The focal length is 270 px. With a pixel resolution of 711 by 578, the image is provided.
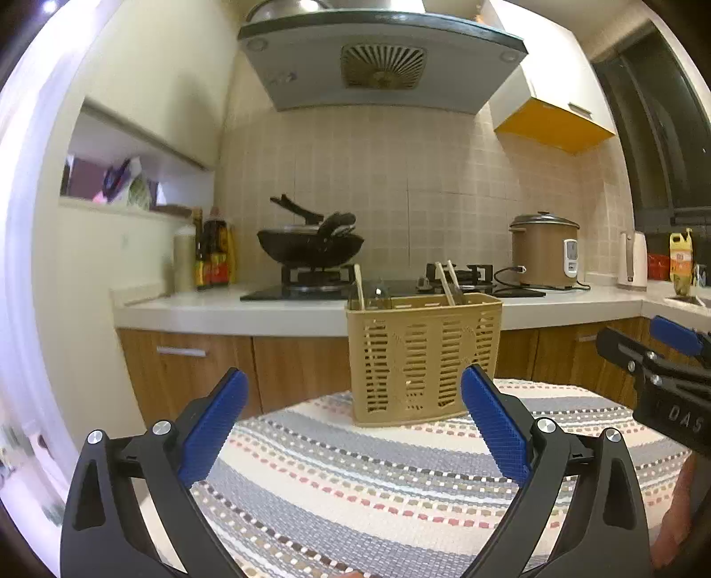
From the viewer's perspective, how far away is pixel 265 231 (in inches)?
26.85

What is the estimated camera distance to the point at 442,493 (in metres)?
0.19

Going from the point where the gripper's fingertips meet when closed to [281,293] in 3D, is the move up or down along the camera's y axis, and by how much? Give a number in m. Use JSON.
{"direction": "up", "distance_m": 0.038}

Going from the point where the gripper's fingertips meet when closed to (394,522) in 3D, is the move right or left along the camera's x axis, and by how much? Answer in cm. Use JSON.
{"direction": "right", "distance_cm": 3.2}

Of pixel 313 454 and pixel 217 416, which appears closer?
pixel 217 416

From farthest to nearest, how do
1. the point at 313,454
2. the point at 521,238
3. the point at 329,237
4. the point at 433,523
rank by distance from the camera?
the point at 521,238
the point at 329,237
the point at 313,454
the point at 433,523

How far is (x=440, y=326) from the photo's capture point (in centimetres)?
28.7

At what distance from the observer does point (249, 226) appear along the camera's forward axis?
3.427 feet

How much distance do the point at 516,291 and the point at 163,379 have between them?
35.83 inches

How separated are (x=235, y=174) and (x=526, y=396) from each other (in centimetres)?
122.6

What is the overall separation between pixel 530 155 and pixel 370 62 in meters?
0.85

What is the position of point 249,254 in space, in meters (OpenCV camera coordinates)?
(-0.434, -0.167, 1.057)

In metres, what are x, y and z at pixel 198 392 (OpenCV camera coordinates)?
(-0.354, 0.222, 0.518)

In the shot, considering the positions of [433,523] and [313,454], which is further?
[313,454]

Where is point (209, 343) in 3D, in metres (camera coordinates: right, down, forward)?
(-0.299, 0.100, 0.498)

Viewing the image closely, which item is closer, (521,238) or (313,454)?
(313,454)

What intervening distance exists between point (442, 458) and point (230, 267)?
1012 mm

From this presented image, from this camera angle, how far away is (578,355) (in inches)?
19.91

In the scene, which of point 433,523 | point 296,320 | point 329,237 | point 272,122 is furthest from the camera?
point 272,122

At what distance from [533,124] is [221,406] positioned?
135.2cm

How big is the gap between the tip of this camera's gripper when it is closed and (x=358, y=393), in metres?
0.19

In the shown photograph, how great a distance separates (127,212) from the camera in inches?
20.52

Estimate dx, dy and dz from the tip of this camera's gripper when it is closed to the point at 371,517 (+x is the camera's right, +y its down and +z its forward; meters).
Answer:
(0.013, 0.149, 0.040)

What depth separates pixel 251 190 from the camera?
1026 millimetres

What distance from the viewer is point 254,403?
52.3 centimetres

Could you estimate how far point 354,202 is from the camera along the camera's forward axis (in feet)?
3.40

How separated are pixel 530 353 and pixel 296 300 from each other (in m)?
0.53
